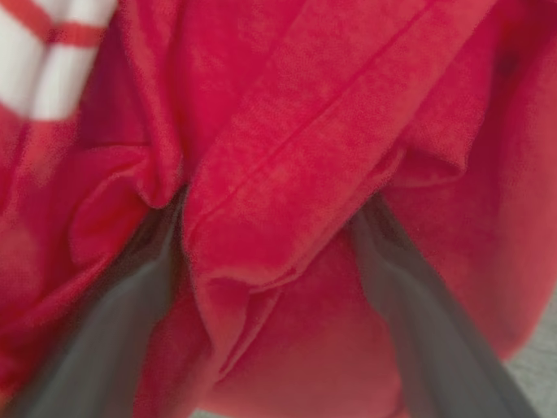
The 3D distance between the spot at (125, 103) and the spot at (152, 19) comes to 19 mm.
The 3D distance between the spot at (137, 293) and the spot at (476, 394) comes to 59 mm.
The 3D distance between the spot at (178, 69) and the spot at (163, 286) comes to 46 mm.
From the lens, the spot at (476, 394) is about 59 mm away.
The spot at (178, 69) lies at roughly 84 mm from the camera.
